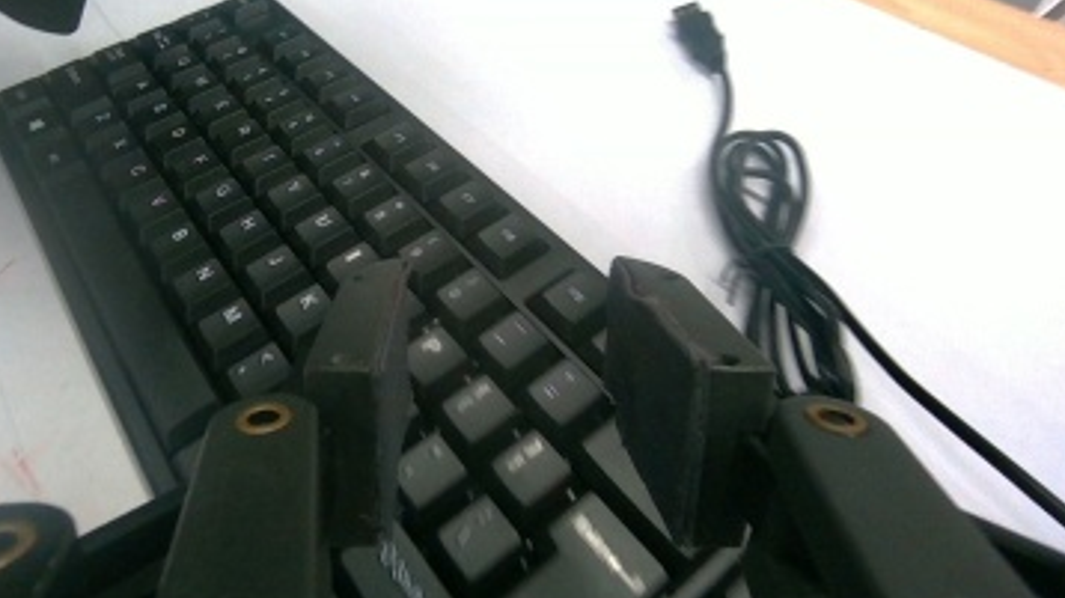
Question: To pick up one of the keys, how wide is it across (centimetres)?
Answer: 1.4

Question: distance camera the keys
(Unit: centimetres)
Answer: 15.5

